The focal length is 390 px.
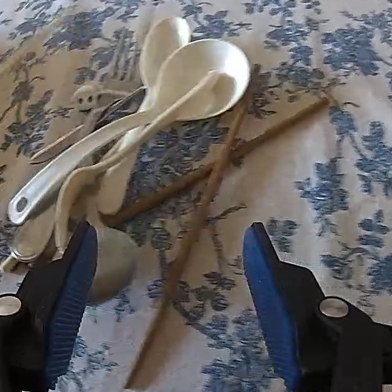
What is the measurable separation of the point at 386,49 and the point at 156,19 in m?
0.20

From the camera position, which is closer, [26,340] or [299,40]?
[26,340]

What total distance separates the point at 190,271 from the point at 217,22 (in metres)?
0.21

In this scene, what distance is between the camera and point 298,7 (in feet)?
1.01

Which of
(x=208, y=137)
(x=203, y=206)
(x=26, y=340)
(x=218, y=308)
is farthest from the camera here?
(x=208, y=137)

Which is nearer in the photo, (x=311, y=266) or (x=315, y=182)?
(x=311, y=266)

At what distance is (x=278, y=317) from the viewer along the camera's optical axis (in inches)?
3.31

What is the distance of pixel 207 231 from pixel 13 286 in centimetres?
10.8

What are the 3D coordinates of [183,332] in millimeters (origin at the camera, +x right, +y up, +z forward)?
(-5, -65, 174)

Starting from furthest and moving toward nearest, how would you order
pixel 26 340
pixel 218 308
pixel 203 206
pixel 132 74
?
1. pixel 132 74
2. pixel 203 206
3. pixel 218 308
4. pixel 26 340

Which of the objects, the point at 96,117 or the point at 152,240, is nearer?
the point at 152,240

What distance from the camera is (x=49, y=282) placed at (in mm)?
84

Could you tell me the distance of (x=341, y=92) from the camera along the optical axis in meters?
0.25

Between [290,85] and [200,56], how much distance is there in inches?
2.61

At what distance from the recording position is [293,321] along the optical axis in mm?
78

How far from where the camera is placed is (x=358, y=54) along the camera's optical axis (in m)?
0.27

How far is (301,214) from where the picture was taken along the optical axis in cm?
20.4

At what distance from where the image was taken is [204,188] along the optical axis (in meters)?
0.21

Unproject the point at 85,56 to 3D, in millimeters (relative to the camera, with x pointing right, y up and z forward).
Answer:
(-86, 108, 278)

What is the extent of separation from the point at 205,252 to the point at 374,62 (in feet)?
0.66

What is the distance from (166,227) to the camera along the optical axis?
20.3 centimetres

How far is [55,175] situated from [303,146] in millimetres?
145

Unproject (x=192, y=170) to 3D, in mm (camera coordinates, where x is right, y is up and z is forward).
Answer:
(-2, 15, 220)
